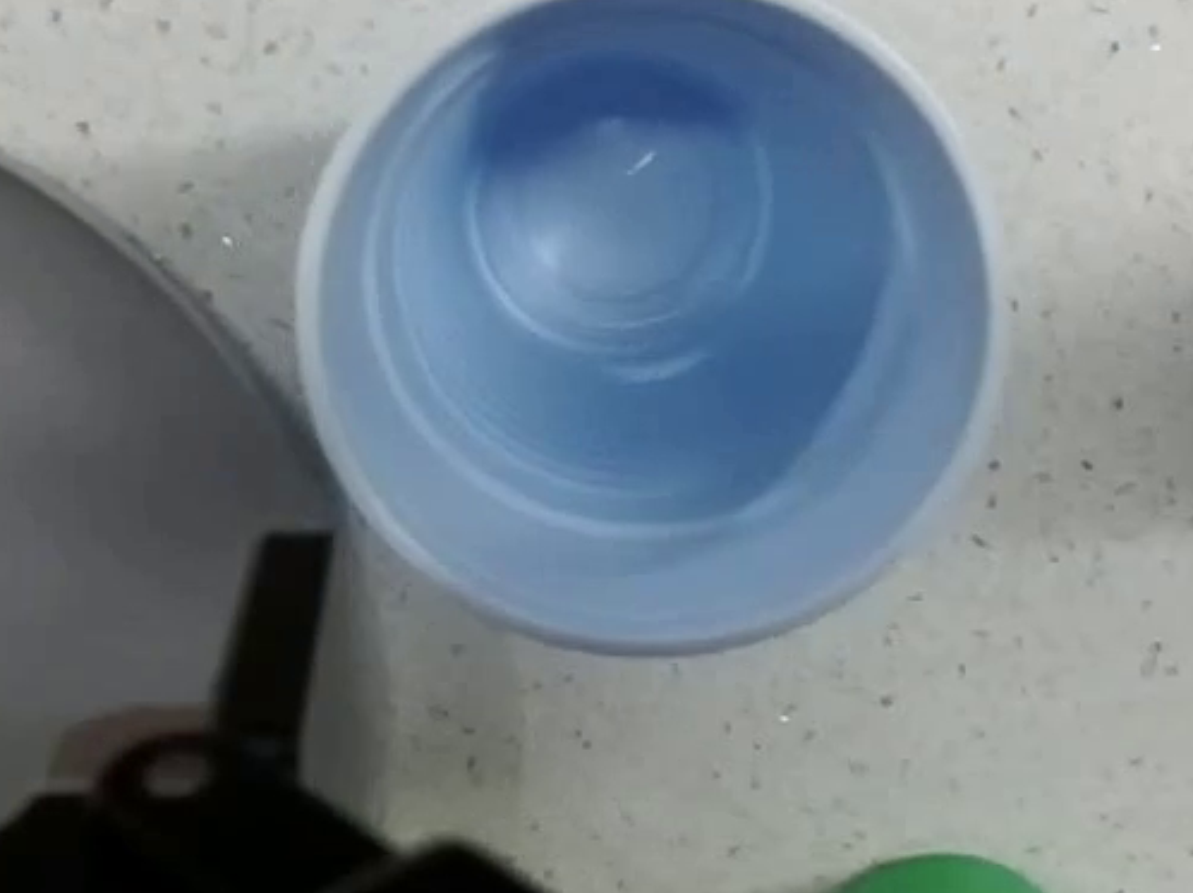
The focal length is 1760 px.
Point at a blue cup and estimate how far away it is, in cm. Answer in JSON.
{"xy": [652, 274], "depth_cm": 34.8}
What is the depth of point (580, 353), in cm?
34.8
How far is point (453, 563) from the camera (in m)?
0.241
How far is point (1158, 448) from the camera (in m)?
0.353
